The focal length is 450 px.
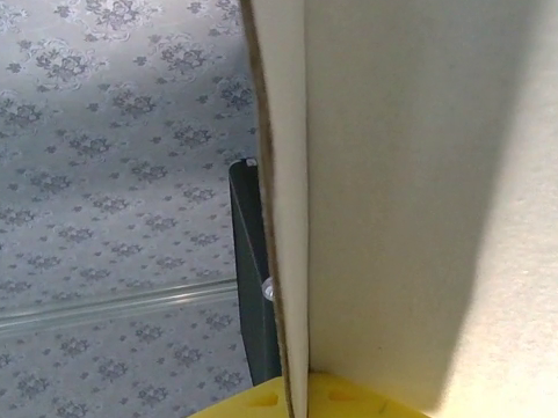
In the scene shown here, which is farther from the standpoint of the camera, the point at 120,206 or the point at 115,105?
the point at 120,206

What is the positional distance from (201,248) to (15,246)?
287 millimetres

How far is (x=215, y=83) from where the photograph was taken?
1.847 ft

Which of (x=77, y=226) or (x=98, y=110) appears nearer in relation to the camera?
(x=98, y=110)

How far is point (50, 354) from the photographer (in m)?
0.809

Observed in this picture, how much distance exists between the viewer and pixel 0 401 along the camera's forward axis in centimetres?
75.4

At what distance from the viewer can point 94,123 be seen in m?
0.572

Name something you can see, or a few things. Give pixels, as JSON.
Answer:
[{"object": "box", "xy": [447, 124]}]

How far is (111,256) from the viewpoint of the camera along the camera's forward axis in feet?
2.547

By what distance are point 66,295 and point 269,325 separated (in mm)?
602

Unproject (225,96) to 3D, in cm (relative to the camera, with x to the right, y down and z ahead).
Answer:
(-6.7, -14.1, 58.1)

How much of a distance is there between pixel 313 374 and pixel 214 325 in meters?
0.801

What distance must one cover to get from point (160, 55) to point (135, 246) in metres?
0.359

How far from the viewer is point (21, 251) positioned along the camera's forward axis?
0.719 meters

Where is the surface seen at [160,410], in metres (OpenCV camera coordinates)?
(-0.199, 0.340, 0.752)

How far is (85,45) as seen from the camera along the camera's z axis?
19.51 inches

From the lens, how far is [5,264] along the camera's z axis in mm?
734

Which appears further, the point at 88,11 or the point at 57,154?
the point at 57,154
